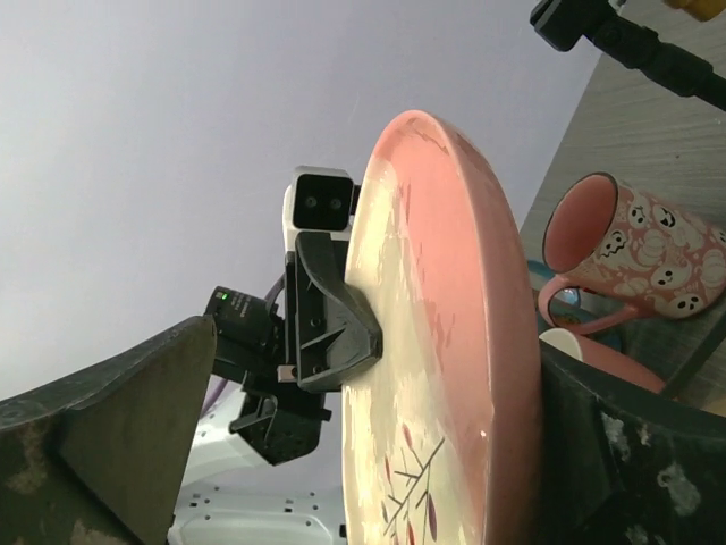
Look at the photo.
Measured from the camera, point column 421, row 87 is 29.8 in away.
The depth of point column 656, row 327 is 16.9 in.
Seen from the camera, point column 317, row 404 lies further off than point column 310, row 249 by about 3.8 in.
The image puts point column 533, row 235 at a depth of 27.4 in.
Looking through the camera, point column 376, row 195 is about 8.9 in away.
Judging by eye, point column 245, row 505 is 20.8 in from the camera.
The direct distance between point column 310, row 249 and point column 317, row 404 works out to 6.2 in.
